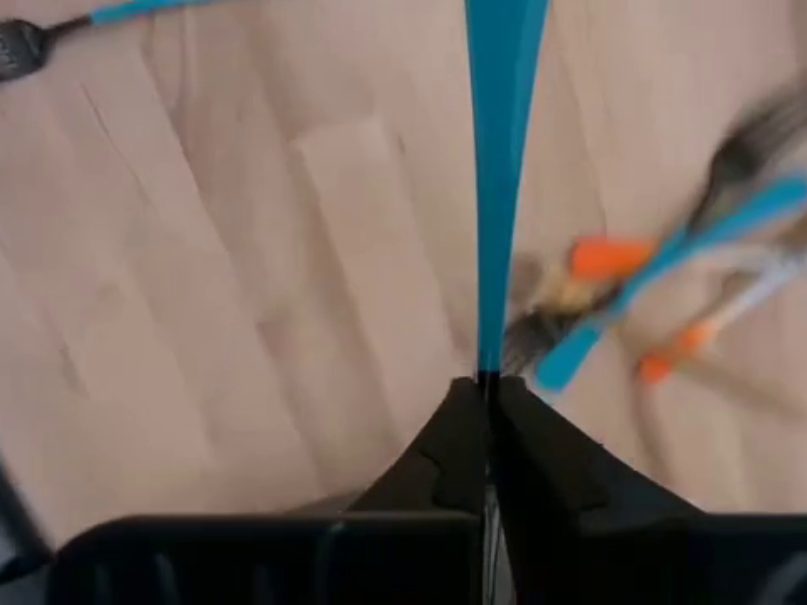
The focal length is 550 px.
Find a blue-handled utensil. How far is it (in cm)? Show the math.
Location: (779, 200)
Edge pixels: (535, 375), (801, 173)
Span in pixels = sqrt((801 - 535)^2 + (375 - 173)^2) = 334 px
Physical span ≈ 17.3 cm
Depth = focal length * physical span / span in pixels = 550 * 17.3 / 334 = 28.5 cm
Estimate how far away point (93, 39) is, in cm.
23.6
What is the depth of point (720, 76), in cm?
26.6
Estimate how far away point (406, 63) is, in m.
0.251
